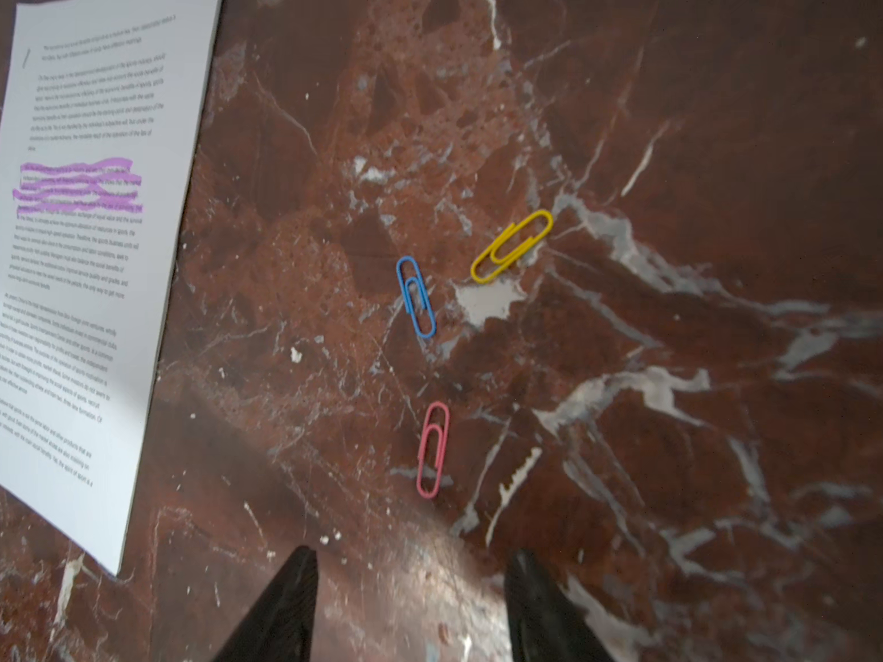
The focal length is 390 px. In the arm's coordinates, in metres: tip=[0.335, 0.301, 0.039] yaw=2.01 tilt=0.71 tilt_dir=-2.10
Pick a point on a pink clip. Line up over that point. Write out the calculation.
Pink clip: at (433, 450)
Where the gripper would land: (452, 526)
Offset right in the picture ≈ -0.006 m
Offset up in the picture ≈ 0.022 m
Picture right, in the arm's axes = (cos(yaw), sin(yaw)) = (cos(2.01), sin(2.01)) = (-0.425, 0.905)
Picture up, in the arm's axes = (-sin(yaw), cos(yaw)) = (-0.905, -0.425)
Move = offset right × picture right + offset up × picture up = -0.006 × (-0.425, 0.905) + 0.022 × (-0.905, -0.425) = (-0.017, -0.015) m
New position = tip + move = (0.335, 0.301) + (-0.017, -0.015) = (0.318, 0.286) m
Distance to move = √((-0.017)² + (-0.015)²) = 0.023 m
Already lined up (within 0.02 m)? 0.023 ≥ 0.02, so no
